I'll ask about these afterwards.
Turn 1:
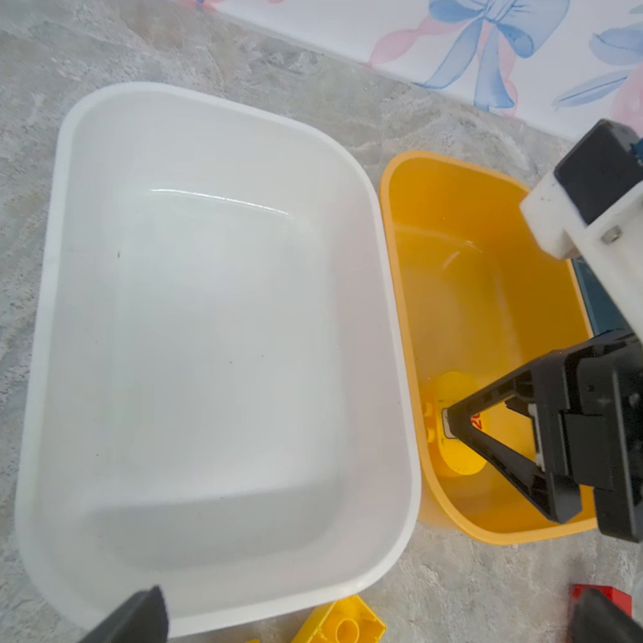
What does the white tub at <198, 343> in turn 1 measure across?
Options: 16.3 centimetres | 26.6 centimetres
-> 16.3 centimetres
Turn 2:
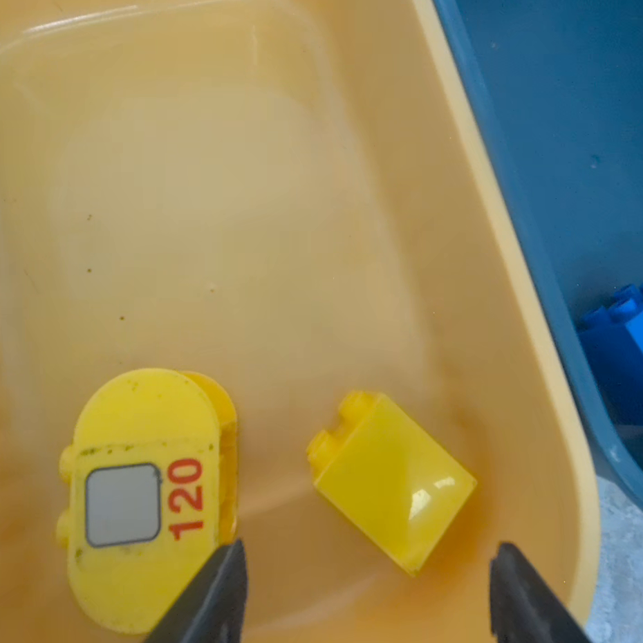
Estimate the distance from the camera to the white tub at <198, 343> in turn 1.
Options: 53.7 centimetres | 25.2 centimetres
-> 25.2 centimetres
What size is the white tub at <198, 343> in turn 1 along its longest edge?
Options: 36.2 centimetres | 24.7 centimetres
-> 24.7 centimetres
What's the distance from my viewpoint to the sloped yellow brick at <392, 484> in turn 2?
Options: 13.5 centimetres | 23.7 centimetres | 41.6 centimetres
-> 13.5 centimetres
